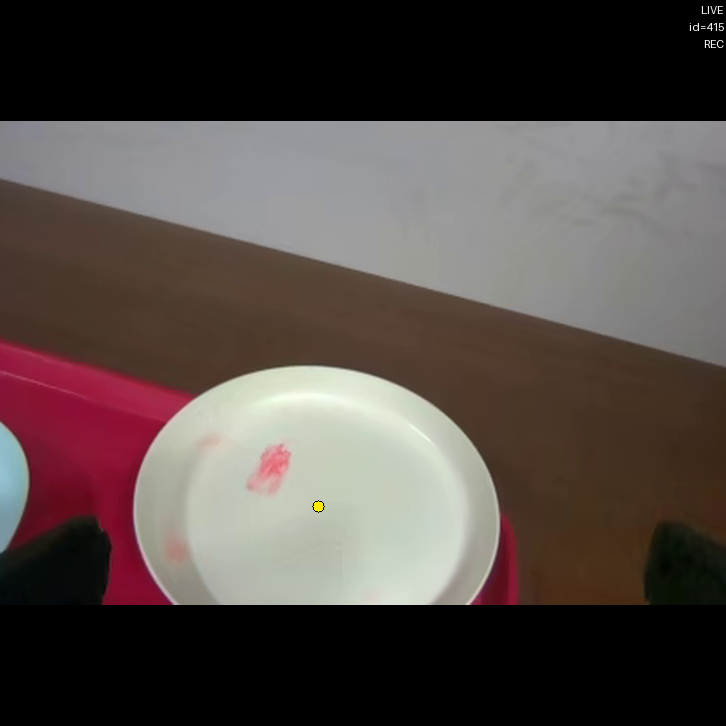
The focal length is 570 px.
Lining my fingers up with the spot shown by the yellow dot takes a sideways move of three centimetres left.
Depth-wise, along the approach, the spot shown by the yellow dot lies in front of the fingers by seventeen centimetres.
